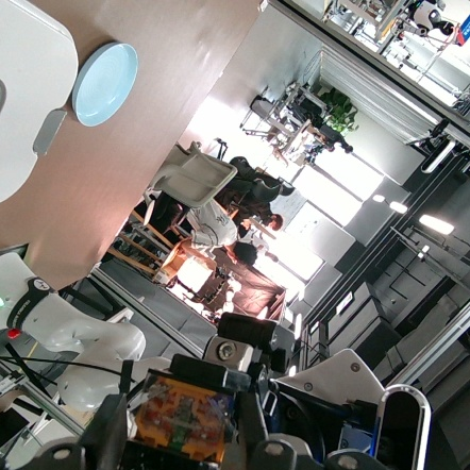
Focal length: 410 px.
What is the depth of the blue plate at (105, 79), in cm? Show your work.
True size ≈ 17.4 cm
Opposite edges: (84, 123), (124, 43)
Apparent size = √((124 - 84)² + (123 - 43)²) = 89 px
Depth = focal length × true size / apparent size = 410 × 17.4 / 89 = 80.2 cm
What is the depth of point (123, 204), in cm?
145.4
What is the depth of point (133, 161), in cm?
126.9
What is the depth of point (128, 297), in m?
1.654
